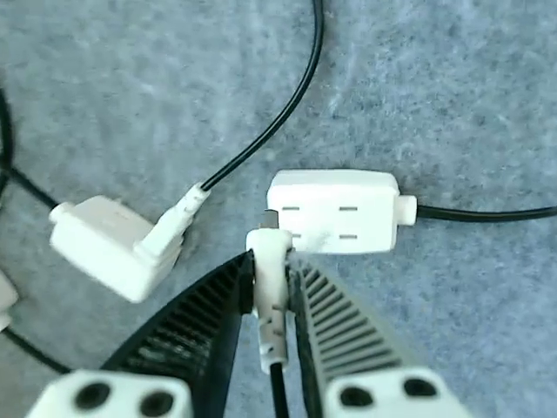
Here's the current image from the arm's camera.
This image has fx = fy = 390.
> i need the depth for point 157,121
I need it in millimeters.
Roughly 168 millimeters
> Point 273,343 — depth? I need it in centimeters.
Roughly 12.0 centimeters
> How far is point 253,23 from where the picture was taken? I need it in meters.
Roughly 0.147 meters
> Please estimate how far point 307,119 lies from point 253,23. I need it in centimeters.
Roughly 4.1 centimeters
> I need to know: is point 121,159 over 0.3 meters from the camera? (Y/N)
N
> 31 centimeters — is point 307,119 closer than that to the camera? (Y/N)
Y
